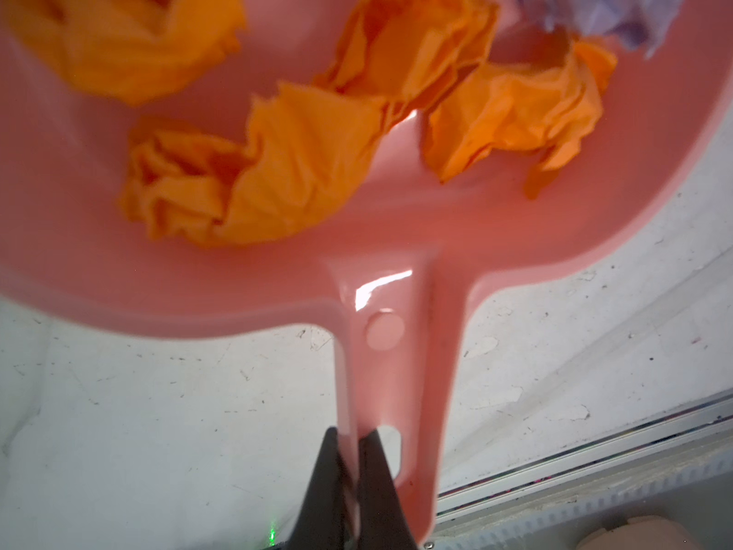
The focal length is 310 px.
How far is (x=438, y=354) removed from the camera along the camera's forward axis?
0.240ft

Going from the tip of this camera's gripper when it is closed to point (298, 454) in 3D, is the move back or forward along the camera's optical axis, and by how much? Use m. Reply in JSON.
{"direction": "forward", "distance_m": 0.101}

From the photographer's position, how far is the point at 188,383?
0.152 meters

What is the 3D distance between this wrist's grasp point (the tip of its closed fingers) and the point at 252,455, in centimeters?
12.8

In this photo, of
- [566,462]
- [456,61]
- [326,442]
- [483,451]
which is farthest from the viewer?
[566,462]

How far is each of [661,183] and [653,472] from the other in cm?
31.5

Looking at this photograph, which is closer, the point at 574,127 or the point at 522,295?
the point at 574,127

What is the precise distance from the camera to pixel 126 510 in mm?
205

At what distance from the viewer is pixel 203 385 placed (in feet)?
0.506

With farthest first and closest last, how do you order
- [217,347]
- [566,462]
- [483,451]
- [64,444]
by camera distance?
[566,462], [483,451], [64,444], [217,347]

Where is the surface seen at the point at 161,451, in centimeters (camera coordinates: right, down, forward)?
(-12.0, 9.6, 17.7)

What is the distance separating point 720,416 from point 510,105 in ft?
1.030

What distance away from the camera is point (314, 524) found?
6.3 centimetres

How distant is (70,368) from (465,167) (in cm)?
18.5

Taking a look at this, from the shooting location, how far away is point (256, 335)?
14.3 cm

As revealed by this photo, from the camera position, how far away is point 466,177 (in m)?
0.085

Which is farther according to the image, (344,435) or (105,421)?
(105,421)

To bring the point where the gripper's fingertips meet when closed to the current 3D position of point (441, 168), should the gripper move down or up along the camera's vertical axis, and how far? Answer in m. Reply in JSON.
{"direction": "up", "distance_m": 0.075}

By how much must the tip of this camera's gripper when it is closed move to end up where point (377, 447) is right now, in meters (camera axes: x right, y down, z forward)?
(0.008, -0.007, -0.010)

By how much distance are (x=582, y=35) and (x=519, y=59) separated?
0.040ft

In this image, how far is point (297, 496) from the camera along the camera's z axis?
0.727ft

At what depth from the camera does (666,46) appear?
0.229ft

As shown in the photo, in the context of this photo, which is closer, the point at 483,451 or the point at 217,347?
the point at 217,347

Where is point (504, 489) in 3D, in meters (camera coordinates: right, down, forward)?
(0.112, 0.164, 0.261)

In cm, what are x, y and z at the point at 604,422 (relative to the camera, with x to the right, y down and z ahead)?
(16.2, 9.4, 22.2)

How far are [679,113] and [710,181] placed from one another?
99mm

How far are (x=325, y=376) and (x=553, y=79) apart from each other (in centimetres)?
14.3
